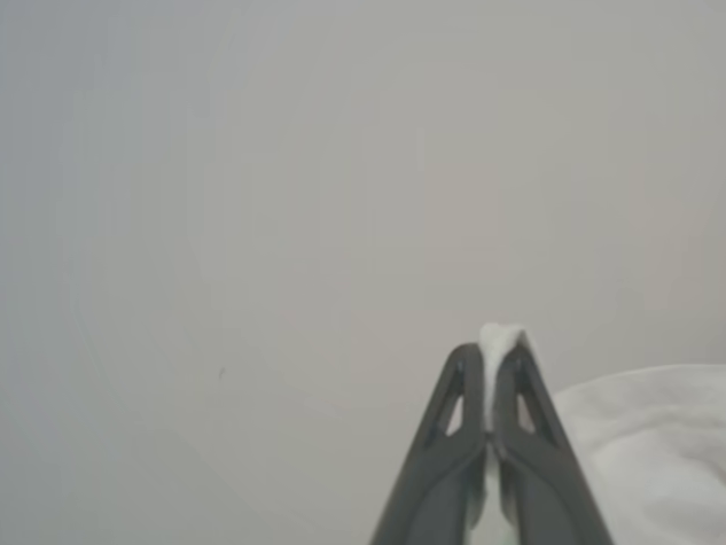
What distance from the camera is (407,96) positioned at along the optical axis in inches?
14.55

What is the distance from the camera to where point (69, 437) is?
400 millimetres

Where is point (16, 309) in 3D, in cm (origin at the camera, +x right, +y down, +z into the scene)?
(-20.5, 2.3, 38.8)

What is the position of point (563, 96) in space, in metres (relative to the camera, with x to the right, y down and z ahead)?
(0.136, -0.121, 0.370)

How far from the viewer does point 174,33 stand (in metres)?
0.364

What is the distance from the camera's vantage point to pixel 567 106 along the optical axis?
1.218 ft

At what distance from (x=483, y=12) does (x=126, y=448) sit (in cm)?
36.7

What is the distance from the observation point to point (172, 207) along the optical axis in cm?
37.8

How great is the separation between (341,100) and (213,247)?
121 mm

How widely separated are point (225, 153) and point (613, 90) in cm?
25.9

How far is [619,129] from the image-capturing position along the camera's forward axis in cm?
37.5

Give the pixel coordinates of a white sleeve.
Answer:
(670, 456)

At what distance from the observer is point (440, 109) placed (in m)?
0.371

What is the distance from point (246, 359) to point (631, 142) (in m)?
0.307

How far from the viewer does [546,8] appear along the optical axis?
359 millimetres
